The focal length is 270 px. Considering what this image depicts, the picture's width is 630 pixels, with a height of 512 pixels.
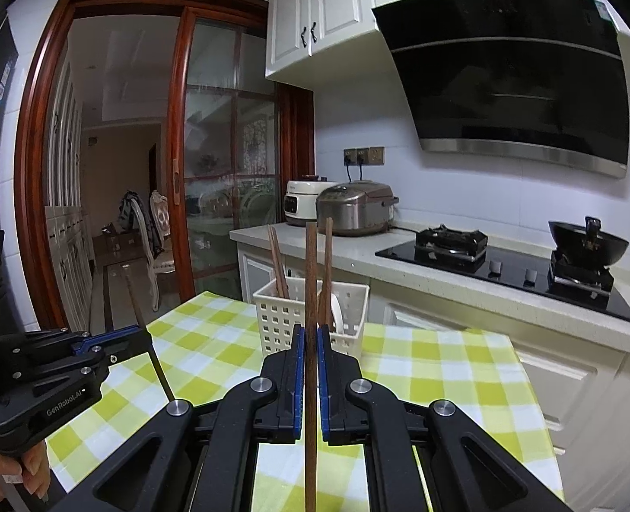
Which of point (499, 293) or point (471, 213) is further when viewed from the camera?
point (471, 213)

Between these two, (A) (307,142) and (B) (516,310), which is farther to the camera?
(A) (307,142)

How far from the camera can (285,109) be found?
146.9 centimetres

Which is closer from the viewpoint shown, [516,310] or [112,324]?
[516,310]

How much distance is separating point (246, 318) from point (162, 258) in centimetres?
197.6

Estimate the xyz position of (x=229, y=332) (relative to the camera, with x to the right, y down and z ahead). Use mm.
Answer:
(-182, 161, 534)

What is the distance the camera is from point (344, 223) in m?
1.00

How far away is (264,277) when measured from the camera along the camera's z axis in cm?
114.0

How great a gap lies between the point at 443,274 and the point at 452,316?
0.10 meters

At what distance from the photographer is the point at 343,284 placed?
40.0 cm

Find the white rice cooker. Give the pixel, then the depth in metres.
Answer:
(298, 205), 1.253 metres

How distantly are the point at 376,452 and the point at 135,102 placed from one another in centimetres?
518.2

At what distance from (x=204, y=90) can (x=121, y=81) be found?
3214mm

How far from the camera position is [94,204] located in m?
3.60

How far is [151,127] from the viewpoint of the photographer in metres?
4.13

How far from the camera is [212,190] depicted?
1.31 metres

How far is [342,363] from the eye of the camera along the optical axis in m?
0.10

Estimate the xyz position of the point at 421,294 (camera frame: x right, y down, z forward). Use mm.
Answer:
(263, 92, 616)
